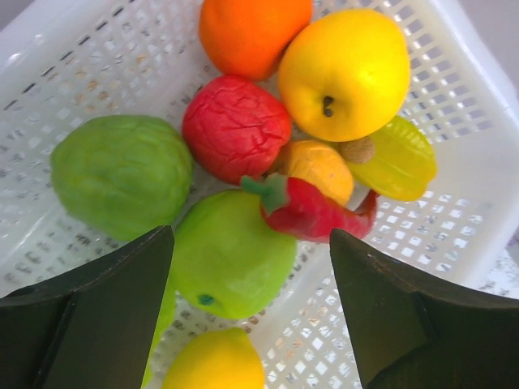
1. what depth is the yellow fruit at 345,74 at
0.166 m
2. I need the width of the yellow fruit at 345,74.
0.074 m
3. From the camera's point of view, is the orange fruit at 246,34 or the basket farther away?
the basket
